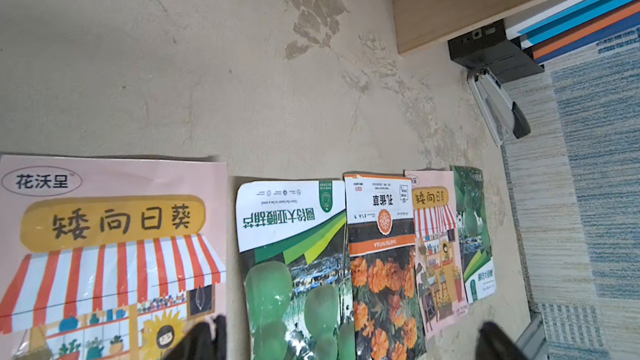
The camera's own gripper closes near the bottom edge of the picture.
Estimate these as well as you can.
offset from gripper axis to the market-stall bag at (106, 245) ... left by 13 cm, then down by 5 cm
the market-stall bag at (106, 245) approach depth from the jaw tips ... 8 cm
